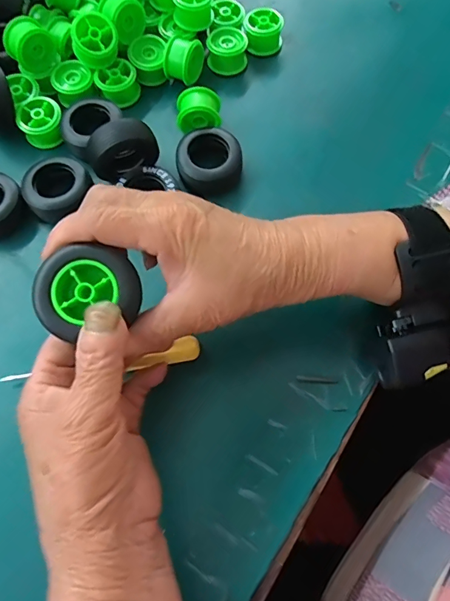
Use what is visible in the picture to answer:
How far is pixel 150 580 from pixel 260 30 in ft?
1.297

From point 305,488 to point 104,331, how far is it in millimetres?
151

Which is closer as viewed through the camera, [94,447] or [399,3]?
[94,447]

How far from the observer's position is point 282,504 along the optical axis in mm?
249

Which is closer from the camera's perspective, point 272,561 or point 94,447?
point 94,447

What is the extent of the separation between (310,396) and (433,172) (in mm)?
200

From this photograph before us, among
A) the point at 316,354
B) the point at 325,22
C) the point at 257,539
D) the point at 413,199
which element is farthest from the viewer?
the point at 325,22

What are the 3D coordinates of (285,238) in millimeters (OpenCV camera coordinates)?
(31, -31, 221)

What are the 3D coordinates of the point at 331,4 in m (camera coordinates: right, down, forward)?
(0.099, -0.275, 0.404)

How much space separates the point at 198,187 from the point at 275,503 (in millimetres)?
219

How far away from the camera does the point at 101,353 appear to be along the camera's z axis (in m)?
0.187

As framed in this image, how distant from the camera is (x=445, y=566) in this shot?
10.07 inches

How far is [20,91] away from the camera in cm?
34.6

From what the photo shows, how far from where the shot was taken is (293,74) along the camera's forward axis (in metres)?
0.386

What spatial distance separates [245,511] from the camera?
0.249m

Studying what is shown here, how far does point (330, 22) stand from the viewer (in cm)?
39.6

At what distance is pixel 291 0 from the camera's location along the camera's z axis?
16.11 inches

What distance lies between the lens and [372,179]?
335 mm

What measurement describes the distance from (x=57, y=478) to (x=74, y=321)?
0.223 ft

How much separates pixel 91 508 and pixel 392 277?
0.592 ft

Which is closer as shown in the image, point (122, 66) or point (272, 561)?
point (272, 561)

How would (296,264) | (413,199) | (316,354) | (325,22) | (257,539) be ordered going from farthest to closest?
(325,22)
(413,199)
(316,354)
(257,539)
(296,264)

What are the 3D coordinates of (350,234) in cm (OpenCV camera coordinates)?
(6.6, -3.5, 22.8)
